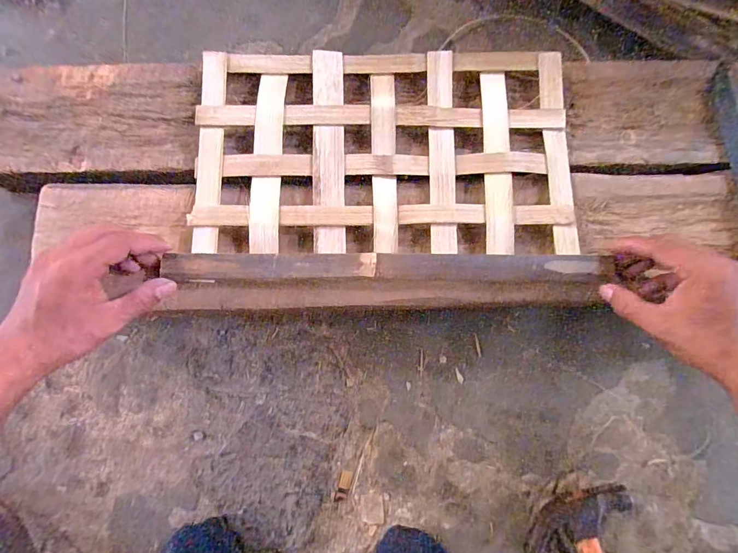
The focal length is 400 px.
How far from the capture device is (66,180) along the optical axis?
37.5 centimetres

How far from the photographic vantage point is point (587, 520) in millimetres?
383

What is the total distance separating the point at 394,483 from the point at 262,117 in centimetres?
37.6

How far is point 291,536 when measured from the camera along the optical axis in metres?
0.389

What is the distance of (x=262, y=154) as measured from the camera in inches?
14.53

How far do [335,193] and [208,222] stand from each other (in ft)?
0.377

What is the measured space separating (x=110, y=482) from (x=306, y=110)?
0.409 meters

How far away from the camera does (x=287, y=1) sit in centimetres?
45.9

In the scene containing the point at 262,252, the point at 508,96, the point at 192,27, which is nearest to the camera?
the point at 262,252

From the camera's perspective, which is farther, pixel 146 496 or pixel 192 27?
pixel 192 27

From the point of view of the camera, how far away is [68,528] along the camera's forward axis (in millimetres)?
386

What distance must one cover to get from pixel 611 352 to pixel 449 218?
223 millimetres

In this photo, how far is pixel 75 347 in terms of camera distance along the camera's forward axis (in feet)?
0.998

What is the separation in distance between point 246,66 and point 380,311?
0.272 m

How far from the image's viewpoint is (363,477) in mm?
406

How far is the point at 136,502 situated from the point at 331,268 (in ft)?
1.001

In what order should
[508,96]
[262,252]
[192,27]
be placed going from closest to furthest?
[262,252] < [508,96] < [192,27]

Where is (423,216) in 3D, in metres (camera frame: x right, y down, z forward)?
(0.050, -0.055, 0.368)

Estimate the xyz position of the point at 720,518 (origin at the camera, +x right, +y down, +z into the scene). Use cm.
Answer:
(35.1, 24.1, 40.2)

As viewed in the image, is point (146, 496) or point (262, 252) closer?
point (262, 252)

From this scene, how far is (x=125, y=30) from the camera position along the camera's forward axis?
451 mm

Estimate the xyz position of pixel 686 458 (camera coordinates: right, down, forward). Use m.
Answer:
(0.321, 0.184, 0.407)

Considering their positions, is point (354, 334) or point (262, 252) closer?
point (262, 252)
